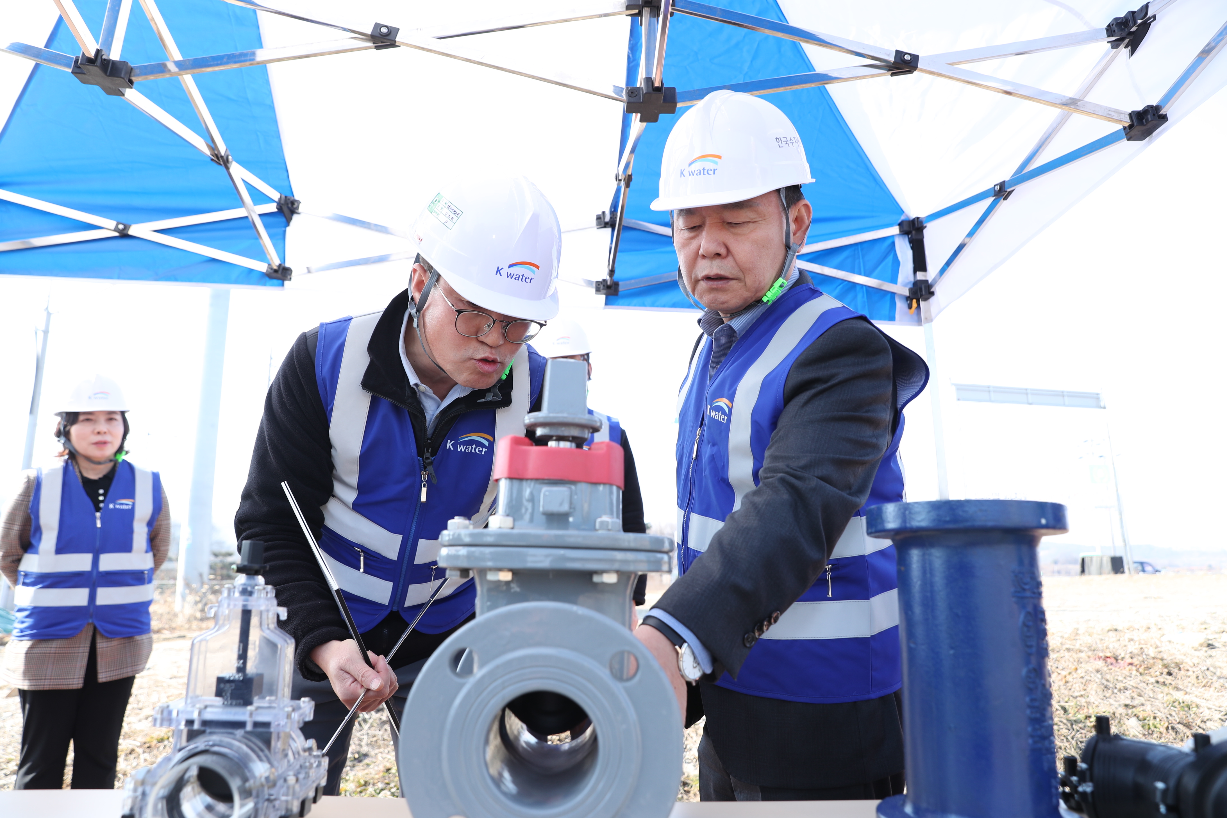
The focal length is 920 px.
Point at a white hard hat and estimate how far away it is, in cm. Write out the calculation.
Pixel: (729, 153)
Edges: (660, 173), (797, 134)
Size in pixels = sqrt((797 - 660)^2 + (173 - 134)^2) = 142 px
Physical size ≈ 25.4 cm
Depth = focal length * physical size / size in pixels = 920 * 25.4 / 142 = 164.6 cm
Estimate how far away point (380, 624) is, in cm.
196.8
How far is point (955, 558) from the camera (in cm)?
91.6
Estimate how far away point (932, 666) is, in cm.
92.2
